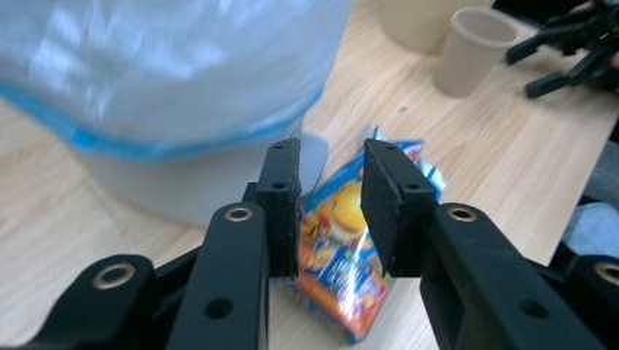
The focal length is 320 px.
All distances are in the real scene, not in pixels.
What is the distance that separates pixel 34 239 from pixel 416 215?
0.304m

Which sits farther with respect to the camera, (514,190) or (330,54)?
(514,190)

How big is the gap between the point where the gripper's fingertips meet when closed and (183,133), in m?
0.066

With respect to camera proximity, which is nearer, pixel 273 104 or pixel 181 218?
pixel 273 104

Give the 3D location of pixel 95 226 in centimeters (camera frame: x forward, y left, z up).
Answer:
(26.3, 17.9, -4.3)

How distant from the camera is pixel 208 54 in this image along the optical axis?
10.1 centimetres

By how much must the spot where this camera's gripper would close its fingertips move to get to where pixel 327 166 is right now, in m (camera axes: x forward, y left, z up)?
(0.207, -0.008, 0.010)

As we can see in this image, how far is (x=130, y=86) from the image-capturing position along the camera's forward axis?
10.4 cm

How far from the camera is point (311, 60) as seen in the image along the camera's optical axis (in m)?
0.143

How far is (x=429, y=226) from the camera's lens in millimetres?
81

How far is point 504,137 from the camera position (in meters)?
0.367

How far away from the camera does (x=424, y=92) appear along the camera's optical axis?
40.1 cm

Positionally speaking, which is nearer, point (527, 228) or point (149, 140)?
point (149, 140)

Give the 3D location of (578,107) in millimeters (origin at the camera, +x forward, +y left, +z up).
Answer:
(412, -353, 89)

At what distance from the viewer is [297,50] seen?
0.127 m

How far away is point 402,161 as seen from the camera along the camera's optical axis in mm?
98

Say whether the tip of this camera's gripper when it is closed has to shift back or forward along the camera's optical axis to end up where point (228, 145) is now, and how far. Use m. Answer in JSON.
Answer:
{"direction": "forward", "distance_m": 0.039}

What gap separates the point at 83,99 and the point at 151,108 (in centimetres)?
2.3

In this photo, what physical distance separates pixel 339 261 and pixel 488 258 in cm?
15.6

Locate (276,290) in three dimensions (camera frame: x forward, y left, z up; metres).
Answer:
(0.246, 0.026, -0.090)

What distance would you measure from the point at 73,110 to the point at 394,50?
0.424m

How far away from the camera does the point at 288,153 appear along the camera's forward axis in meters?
0.106

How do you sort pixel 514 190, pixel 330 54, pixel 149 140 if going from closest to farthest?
pixel 149 140 → pixel 330 54 → pixel 514 190

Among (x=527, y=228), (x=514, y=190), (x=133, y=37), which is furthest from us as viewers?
(x=514, y=190)

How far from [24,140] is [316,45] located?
1.070 ft

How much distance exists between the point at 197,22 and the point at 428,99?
0.353 m

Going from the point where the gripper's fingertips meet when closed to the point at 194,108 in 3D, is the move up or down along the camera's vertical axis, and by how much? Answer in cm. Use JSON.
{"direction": "up", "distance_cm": 2.7}
